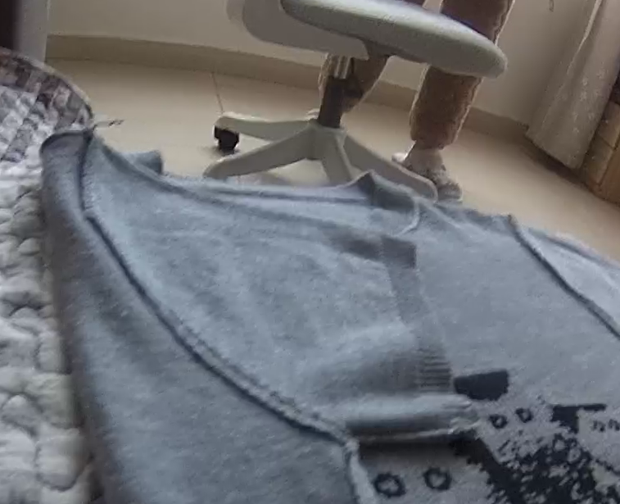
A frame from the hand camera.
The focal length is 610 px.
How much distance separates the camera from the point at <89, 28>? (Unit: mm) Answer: Approximately 1935 millimeters.
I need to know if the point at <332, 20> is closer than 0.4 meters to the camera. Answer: No
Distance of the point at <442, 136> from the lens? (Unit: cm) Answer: It's 159.5 centimeters away.
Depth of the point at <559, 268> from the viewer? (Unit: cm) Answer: 40.6 centimeters or so.
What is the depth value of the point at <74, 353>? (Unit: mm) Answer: Looks like 211 millimeters.
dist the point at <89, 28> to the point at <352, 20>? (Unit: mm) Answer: Looks like 1324 millimeters.
